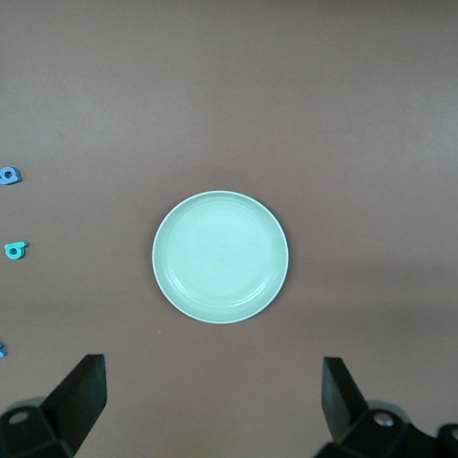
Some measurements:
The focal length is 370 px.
Q: Hey, how wide's the green plate near (220, 258)? Report lengths in mm.
A: 201
